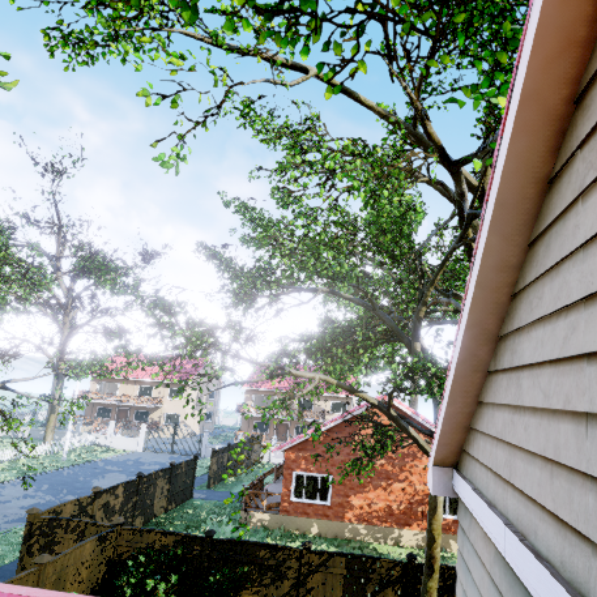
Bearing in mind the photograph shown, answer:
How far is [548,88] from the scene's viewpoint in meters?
1.98

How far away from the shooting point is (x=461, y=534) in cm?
405

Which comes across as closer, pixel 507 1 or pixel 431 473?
pixel 431 473

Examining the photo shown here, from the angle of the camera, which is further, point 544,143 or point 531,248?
point 531,248

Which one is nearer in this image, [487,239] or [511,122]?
[511,122]

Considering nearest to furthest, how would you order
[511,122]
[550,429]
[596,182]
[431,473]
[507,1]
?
[596,182] → [550,429] → [511,122] → [431,473] → [507,1]

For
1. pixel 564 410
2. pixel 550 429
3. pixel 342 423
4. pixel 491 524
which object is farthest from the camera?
pixel 342 423

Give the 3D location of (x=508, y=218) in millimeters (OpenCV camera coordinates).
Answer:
(1299, -484, 2459)

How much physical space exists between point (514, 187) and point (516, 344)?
1.03 m

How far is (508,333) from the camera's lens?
2.88m

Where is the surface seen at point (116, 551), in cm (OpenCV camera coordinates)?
(-558, 795, 1347)

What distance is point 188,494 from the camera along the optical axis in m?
25.2

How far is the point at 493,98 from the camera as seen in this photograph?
5.25m

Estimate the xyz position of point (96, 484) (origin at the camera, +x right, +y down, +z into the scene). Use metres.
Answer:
(-13.10, 12.27, 28.61)

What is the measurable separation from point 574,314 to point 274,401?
22.4 ft

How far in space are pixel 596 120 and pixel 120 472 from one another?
36.5 m

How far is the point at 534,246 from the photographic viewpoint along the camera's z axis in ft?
8.03

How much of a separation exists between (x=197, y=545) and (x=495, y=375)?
509 inches

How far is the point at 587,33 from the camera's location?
181 centimetres

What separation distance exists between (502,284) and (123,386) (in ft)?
189

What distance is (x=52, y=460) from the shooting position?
34.3 metres

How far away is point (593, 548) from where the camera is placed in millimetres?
1545

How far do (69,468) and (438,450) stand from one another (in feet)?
117
